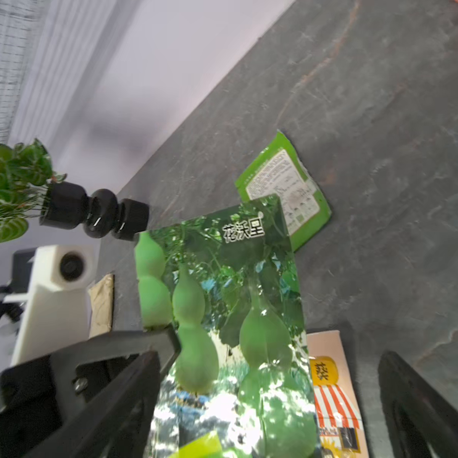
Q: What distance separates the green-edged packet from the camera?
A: From the lens, the green-edged packet is about 13 inches away.
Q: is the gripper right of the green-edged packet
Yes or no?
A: No
